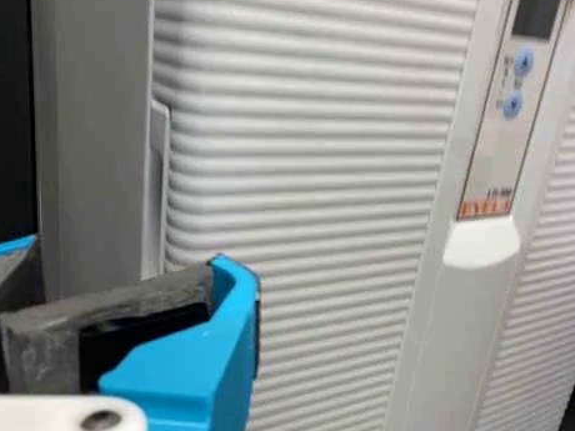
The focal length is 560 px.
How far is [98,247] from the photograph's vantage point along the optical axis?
0.988ft

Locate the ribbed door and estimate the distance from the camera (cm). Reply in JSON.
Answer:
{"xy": [300, 109], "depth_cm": 21.7}

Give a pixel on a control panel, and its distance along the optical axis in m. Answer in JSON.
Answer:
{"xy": [515, 90], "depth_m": 0.280}

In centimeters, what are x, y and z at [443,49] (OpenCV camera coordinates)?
(6.6, -7.1, 24.3)

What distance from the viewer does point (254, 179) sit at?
21.8 centimetres

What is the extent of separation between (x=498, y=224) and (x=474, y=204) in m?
0.028

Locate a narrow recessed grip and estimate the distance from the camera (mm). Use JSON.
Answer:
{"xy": [160, 184], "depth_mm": 223}

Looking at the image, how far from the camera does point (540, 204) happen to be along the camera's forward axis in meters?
0.325

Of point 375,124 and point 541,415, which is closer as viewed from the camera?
point 375,124

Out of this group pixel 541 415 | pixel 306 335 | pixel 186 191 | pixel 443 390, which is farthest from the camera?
pixel 541 415

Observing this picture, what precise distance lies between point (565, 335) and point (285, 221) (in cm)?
27.5

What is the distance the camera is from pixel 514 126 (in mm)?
290

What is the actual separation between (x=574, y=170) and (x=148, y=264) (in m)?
0.249

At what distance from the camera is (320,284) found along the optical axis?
10.10 inches

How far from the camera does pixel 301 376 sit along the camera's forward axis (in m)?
0.272

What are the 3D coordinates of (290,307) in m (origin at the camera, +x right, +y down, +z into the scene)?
(0.001, 0.042, 0.253)

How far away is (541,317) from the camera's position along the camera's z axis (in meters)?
0.378

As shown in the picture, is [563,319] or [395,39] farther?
[563,319]

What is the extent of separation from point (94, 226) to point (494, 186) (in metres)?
0.215

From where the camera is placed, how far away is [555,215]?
0.341 meters
